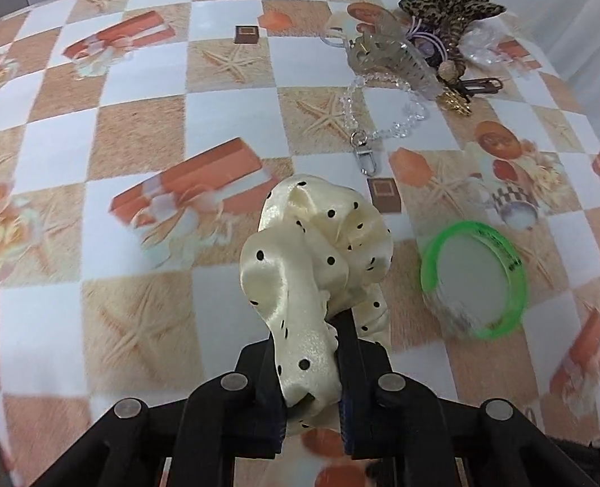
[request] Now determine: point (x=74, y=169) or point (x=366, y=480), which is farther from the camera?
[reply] point (x=74, y=169)
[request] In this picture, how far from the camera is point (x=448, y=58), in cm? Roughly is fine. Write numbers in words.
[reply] twenty-six centimetres
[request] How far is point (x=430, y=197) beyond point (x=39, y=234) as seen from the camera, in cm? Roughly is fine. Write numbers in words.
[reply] five centimetres
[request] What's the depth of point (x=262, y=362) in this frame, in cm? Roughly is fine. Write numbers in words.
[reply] nine centimetres
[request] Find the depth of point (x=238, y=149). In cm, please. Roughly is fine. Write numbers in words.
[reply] twenty-one centimetres
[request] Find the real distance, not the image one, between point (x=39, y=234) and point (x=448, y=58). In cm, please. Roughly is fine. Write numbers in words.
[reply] thirty-four centimetres
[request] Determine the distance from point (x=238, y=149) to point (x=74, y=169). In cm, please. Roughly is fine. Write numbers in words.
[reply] eleven centimetres
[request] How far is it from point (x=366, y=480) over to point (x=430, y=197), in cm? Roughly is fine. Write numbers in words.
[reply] eighteen centimetres
